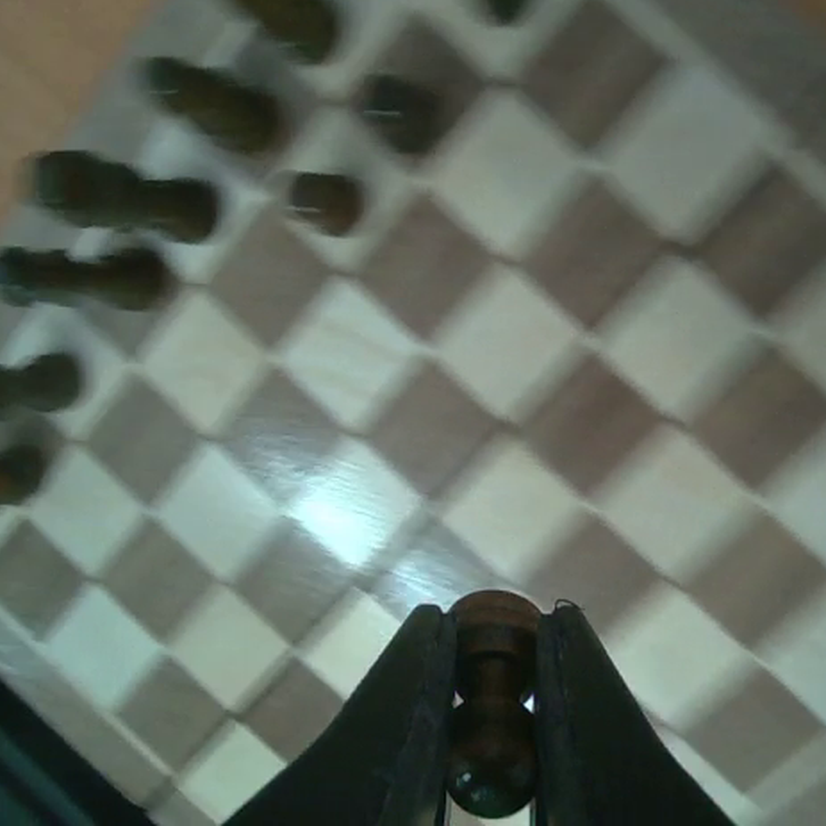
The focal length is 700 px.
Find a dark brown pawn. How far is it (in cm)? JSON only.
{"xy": [327, 202], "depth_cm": 16.4}
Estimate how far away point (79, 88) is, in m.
0.21
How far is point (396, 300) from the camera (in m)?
0.18
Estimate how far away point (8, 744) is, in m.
0.26
